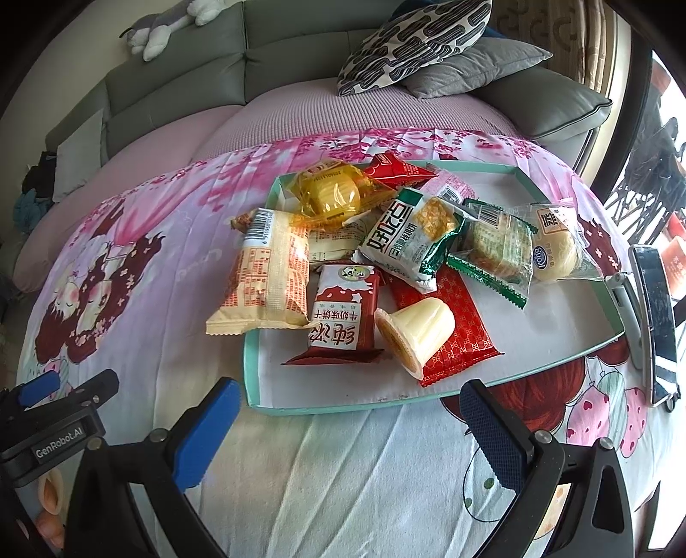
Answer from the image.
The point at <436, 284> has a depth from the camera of 17.1 cm.
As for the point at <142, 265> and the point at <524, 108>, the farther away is the point at <524, 108>.
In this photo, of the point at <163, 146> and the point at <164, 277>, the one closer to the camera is the point at <164, 277>.
